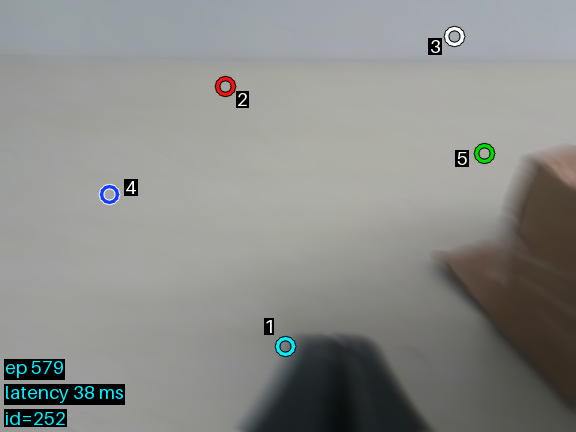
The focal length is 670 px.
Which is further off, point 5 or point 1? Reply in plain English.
The farther one is point 5.
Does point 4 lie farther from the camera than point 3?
No
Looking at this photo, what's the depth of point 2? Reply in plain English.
It's about 64.1 centimetres away.
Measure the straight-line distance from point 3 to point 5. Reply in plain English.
Close to 18.4 centimetres.
